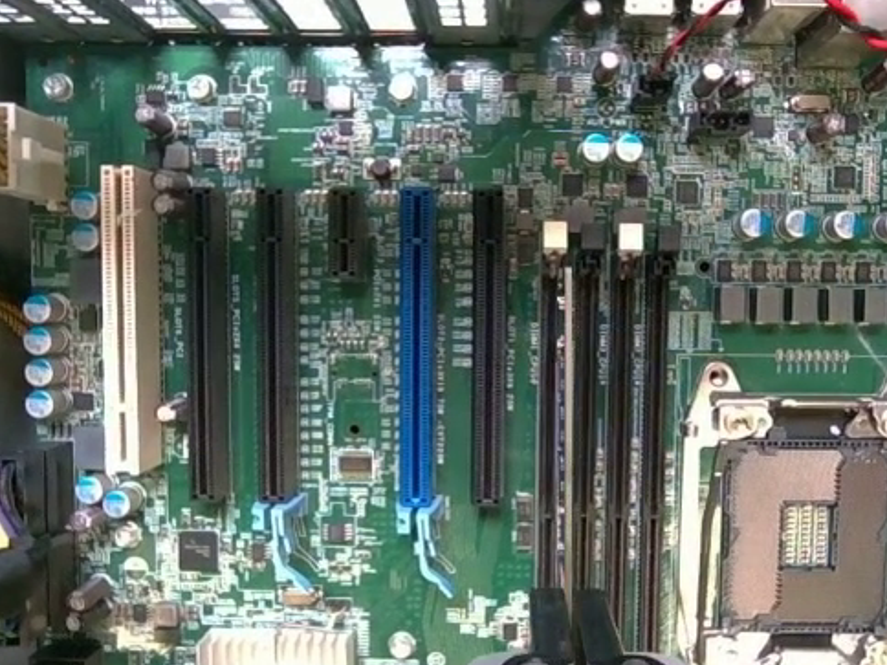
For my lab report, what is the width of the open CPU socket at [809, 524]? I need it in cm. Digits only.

4.9

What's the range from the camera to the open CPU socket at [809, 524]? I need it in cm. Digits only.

21.7

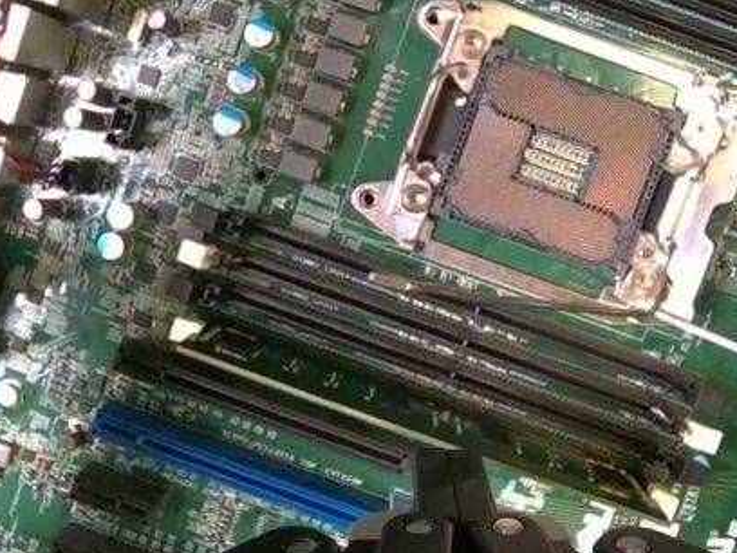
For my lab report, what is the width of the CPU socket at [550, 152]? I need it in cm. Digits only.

5.9

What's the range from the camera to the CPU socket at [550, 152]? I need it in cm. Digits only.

21.0

